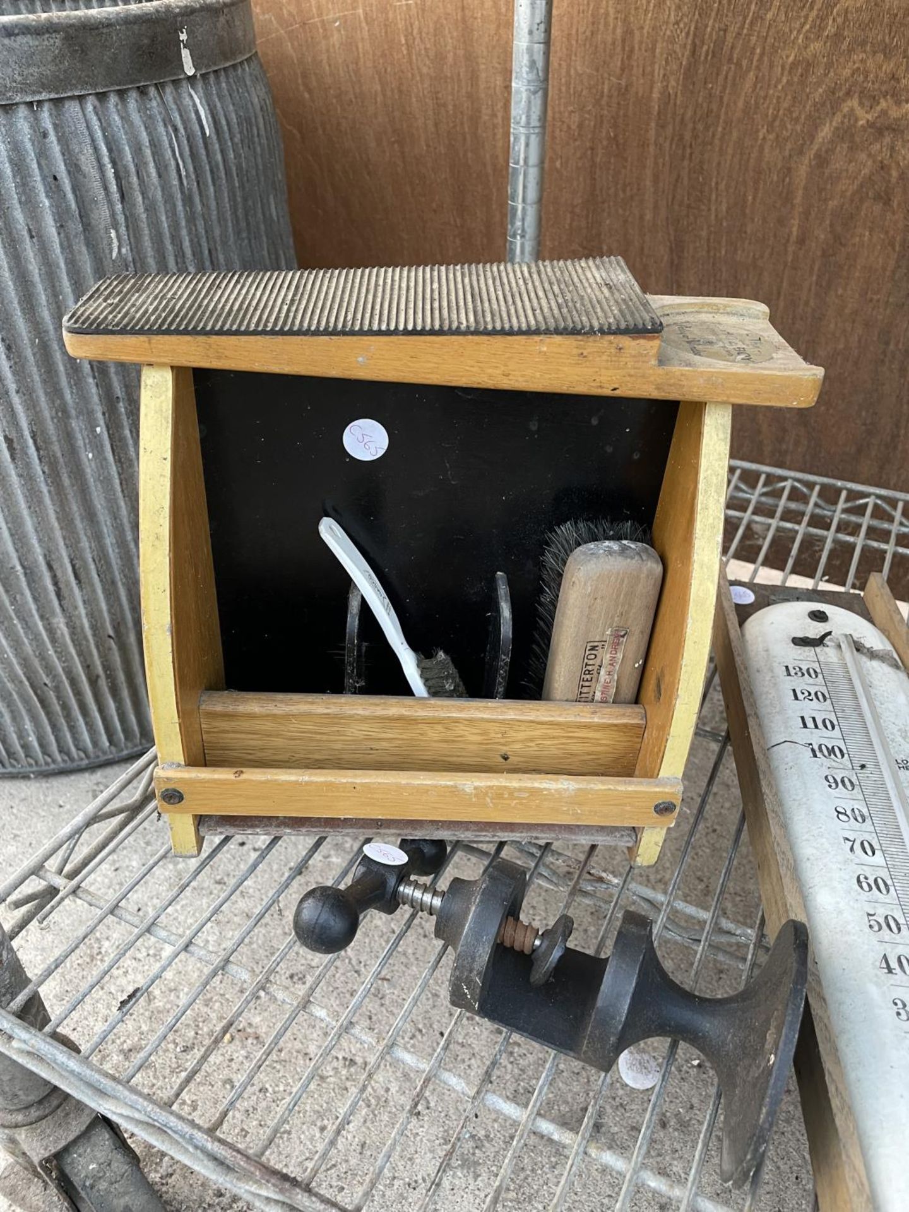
The wooden handled shoe brush near (594, 611) is roughly fifty-four millimetres across.
The yellow wood frame near (469, 735) has a width of two hundred fifty-one millimetres.
The distance from the camera to the yellow wood frame near (469, 735) is six hundred thirty-five millimetres.
From the lens, the cast iron clamp press near (584, 982) is about six hundred six millimetres away.
The actual length of the wooden slat near (519, 356) is close to three hundred nine millimetres.
